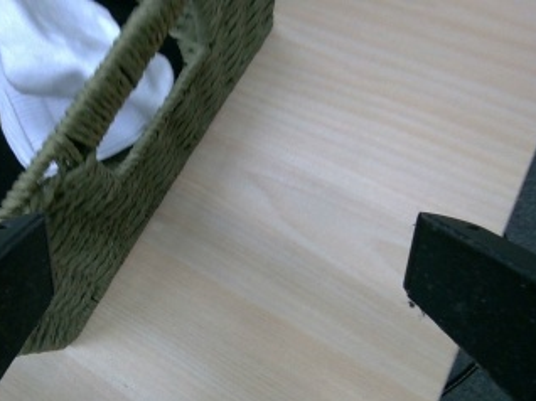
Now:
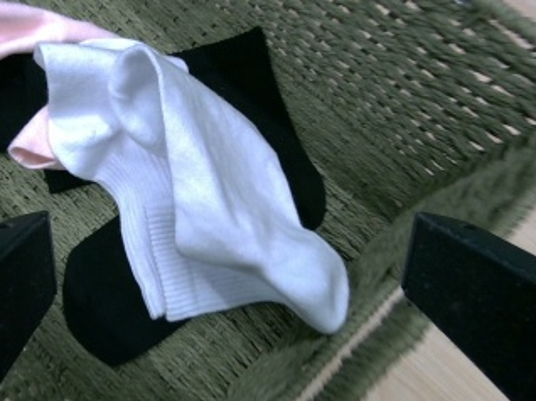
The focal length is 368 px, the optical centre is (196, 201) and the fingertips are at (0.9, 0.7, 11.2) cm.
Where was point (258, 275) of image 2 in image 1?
[80, 76]
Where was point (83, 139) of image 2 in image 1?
out of view
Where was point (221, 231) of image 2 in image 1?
[35, 47]
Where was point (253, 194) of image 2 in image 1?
[80, 33]
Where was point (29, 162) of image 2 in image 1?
out of view
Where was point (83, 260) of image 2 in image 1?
out of view
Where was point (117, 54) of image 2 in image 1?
out of view
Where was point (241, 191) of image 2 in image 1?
[62, 26]
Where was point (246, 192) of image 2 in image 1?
[69, 29]
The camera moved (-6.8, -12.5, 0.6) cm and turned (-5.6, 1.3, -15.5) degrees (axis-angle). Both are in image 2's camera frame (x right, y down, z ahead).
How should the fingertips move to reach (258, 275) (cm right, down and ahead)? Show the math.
Same point in image 1: (80, 76)
Lens distortion: small
With the camera's turn undone = (80, 76) rotated by (5.6, -1.3, 15.5) degrees = (110, 4)
Shift in y = 4 - 275 = -271 px
Pixels from centre = 4 - 201 = -197 px
Depth = (focal length × move down - pixels from centre × move ahead) / shift = (368 × (-12.5) - (-197) × 0.6) / (-271) = (-4600 - (-118.2)) / (-271) = -4481.8 / (-271) = 16.5 cm
Right of the camera = (x - centre x) × depth / focal length = (258 - 196) × 16.5 / 368 = 2.8 cm
Down from the camera = (y - centre y) × depth / focal length = (275 - 201) × 16.5 / 368 = 3.3 cm
From the fingertips = (right, down, depth) - fingertips = (2.8, 3.3, 16.5) - (0.9, 0.7, 11.2) = (1.9, 2.6, 5.3) cm
Between the fingers? no
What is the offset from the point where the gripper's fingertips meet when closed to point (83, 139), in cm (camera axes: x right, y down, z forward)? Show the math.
Same point in image 1: out of view, so can't triangulate
Depth by eye ≈ 20.9 cm
Right of the camera = (x - centre x) × depth / focal length = (83 - 196) × 20.9 / 368 = -6.4 cm
Down from the camera = (y - centre y) × depth / focal length = (139 - 201) × 20.9 / 368 = -3.5 cm
From the fingertips = (right, down, depth) - fingertips = (-6.4, -3.5, 20.9) - (0.9, 0.7, 11.2) = (-7.3, -4.2, 9.7) cm
Between the fingers? no
